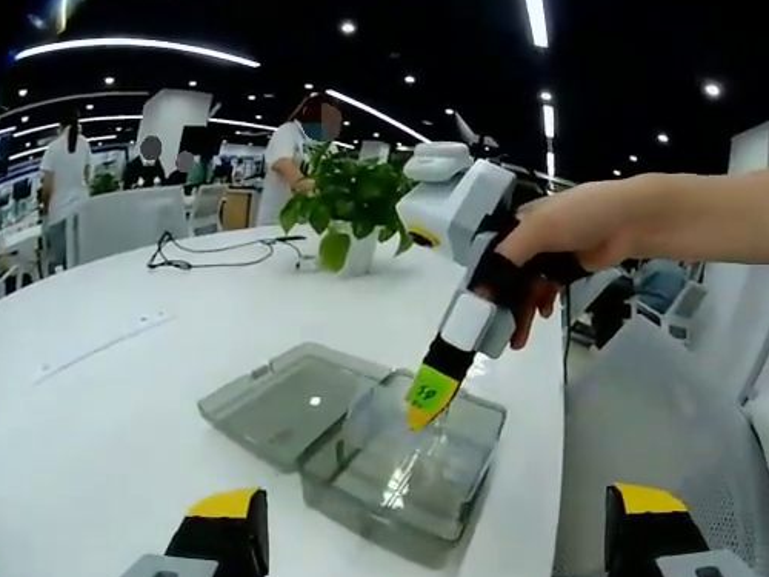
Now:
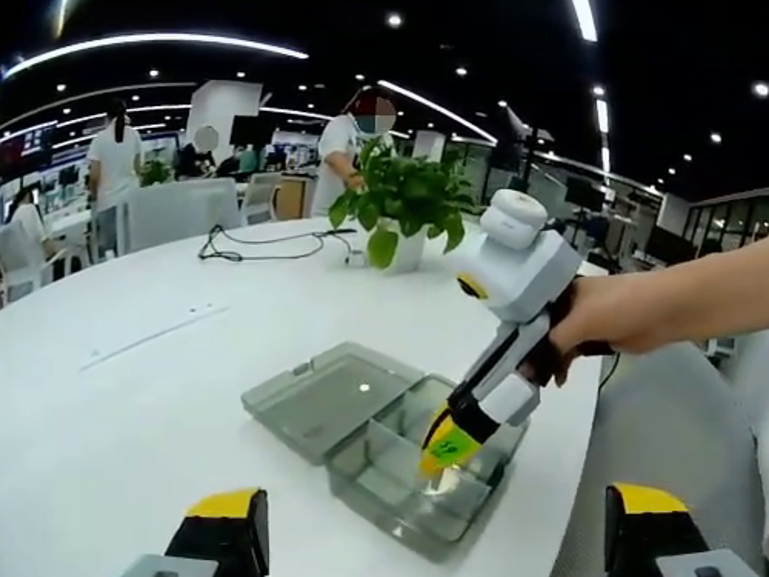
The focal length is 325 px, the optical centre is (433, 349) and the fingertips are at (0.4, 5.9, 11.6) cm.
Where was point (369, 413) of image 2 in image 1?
[340, 412]
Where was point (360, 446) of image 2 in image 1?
[333, 449]
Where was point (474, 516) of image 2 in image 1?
[464, 514]
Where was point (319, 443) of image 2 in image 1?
[288, 449]
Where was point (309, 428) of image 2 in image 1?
[275, 433]
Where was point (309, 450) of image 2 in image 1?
[278, 456]
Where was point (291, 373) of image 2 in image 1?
[250, 376]
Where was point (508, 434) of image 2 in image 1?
[485, 423]
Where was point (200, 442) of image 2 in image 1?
[158, 455]
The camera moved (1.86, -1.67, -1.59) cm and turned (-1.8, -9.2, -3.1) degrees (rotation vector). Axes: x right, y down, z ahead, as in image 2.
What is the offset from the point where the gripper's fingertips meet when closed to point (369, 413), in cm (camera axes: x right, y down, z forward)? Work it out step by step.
Match in image 1: (340, 412)
Lens distortion: too large to triangulate
Depth by eye ≈ 29.9 cm
Right of the camera ≈ -6.0 cm
Down from the camera ≈ 6.0 cm
Offset = (right, down, depth) - fingertips = (-6.0, 6.0, 29.9) - (0.4, 5.9, 11.6) = (-6.4, 0.1, 18.3) cm
Between the fingers? no
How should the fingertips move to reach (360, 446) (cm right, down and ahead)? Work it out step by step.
Match in image 1: (333, 449)
Lens distortion: too large to triangulate
Depth by eye ≈ 26.1 cm
Right of the camera ≈ -6.1 cm
Down from the camera ≈ 8.3 cm
Offset = (right, down, depth) - fingertips = (-6.1, 8.3, 26.1) - (0.4, 5.9, 11.6) = (-6.5, 2.4, 14.5) cm
Between the fingers? no
